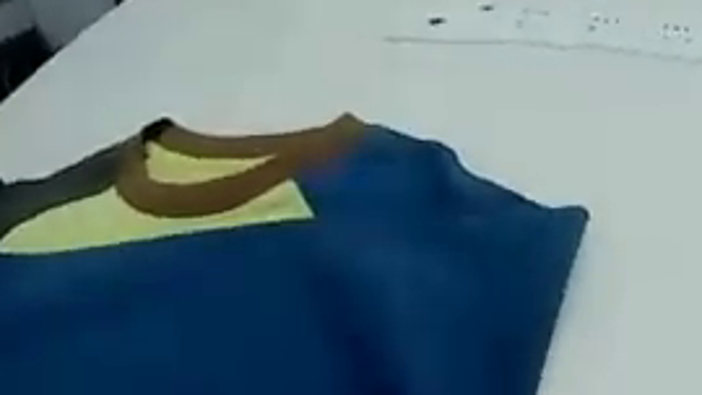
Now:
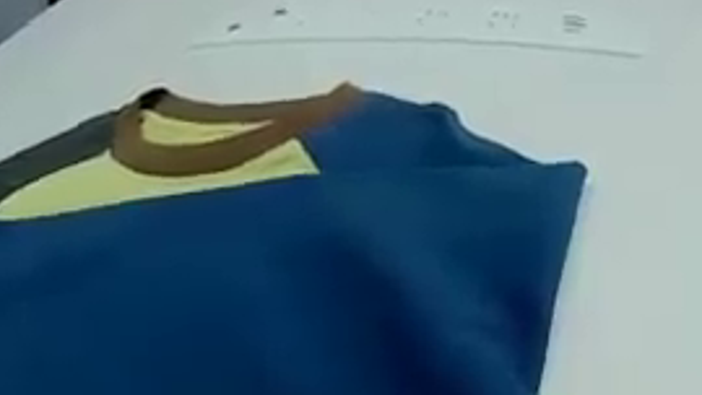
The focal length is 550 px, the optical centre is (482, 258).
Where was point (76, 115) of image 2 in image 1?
[249, 113]
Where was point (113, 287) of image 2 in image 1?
[449, 359]
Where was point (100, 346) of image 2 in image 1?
out of view
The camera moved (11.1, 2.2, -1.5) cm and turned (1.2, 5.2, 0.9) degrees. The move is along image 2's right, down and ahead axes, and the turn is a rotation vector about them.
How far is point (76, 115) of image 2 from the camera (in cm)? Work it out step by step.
Same point in image 1: (249, 113)
Lens distortion: too large to triangulate
Estimated depth: about 27.4 cm
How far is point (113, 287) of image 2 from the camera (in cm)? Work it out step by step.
Same point in image 1: (449, 359)
Lens distortion: too large to triangulate
Estimated depth: about 16.5 cm
